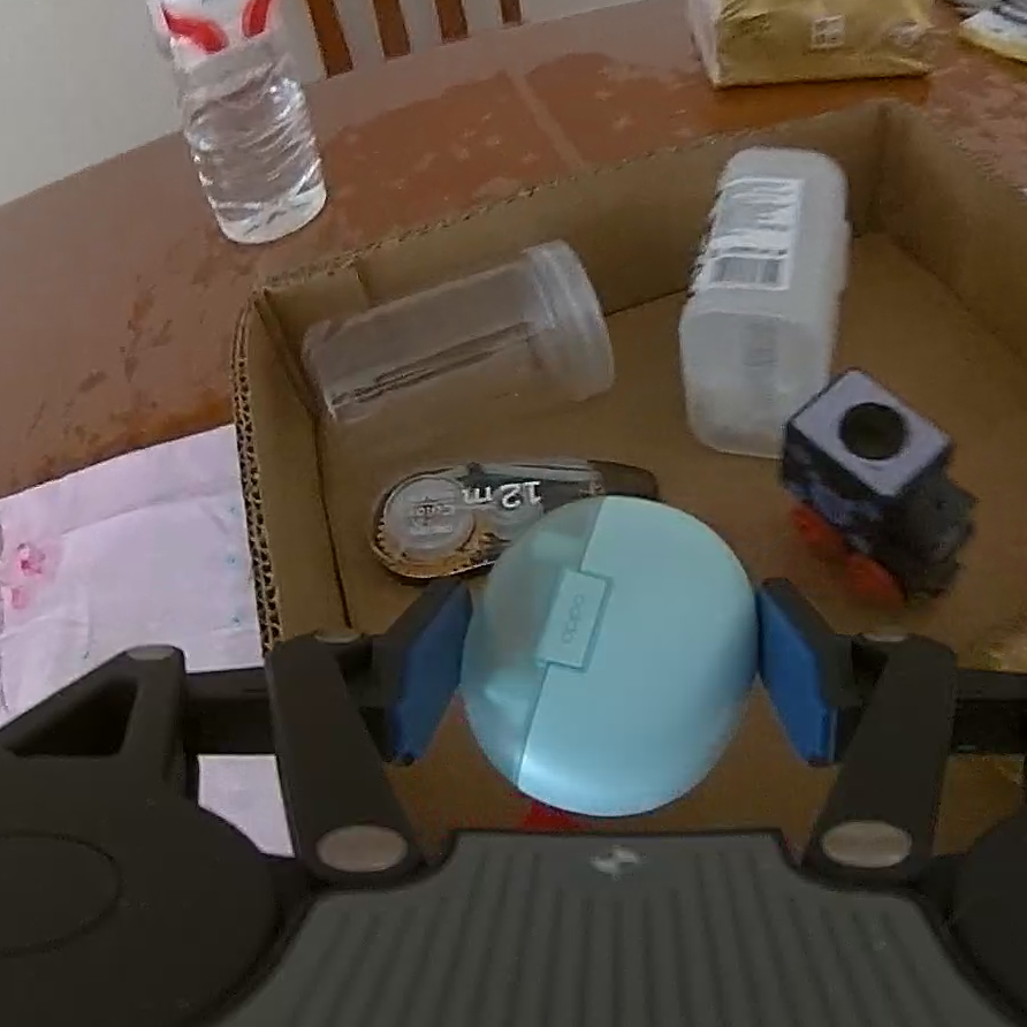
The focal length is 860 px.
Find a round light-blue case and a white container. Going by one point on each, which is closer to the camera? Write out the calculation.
Round light-blue case: at (609, 657), depth ≈ 13.2 cm
White container: at (761, 298), depth ≈ 22.5 cm
Comparison: 13.2 < 22.5
Closer to the camera: round light-blue case
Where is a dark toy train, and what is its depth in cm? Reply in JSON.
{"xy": [870, 501], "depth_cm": 19.3}
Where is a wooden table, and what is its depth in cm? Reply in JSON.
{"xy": [47, 278], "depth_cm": 40.4}
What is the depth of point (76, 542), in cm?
27.3
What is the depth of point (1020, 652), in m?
0.17
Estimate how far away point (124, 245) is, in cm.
41.2
